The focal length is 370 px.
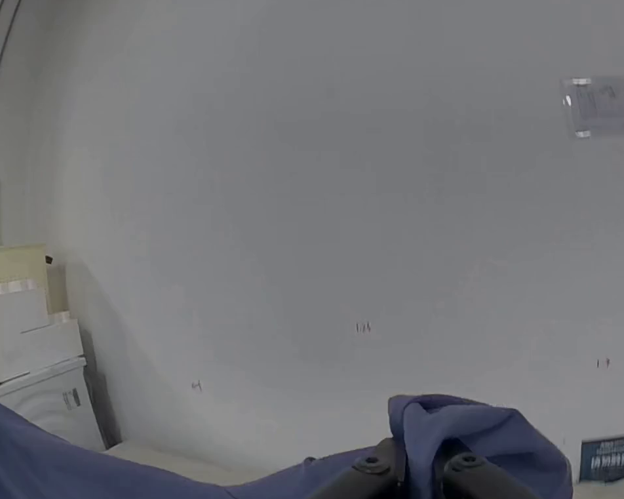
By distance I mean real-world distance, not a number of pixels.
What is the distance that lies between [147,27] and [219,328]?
51.10 inches

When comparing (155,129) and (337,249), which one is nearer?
(337,249)

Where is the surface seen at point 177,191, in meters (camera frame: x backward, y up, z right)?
(-1.244, 0.198, -0.468)

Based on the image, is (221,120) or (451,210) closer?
(451,210)

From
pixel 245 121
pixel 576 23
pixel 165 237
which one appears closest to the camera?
pixel 576 23

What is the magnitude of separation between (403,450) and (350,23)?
1.110 metres

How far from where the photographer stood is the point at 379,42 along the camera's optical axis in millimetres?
913

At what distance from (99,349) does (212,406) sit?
28.32 inches

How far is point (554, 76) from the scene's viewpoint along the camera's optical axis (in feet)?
2.332

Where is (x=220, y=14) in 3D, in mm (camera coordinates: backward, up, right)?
(-1182, 832, -383)

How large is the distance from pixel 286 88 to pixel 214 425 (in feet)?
3.622

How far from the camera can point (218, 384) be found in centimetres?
118.2

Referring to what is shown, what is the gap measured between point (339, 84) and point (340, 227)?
0.393 metres

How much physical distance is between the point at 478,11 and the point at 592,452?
1218 millimetres

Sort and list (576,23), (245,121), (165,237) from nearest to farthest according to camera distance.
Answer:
1. (576,23)
2. (245,121)
3. (165,237)

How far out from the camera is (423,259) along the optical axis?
0.870 metres

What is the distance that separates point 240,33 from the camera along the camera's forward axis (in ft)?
3.716

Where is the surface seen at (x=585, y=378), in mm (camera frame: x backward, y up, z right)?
(-683, -313, 639)

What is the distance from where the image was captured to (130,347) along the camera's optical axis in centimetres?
140.8

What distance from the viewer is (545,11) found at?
70.8 cm

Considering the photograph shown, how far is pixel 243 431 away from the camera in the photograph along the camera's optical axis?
3.751ft

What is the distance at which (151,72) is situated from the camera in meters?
1.344

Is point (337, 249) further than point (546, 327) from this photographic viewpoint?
Yes
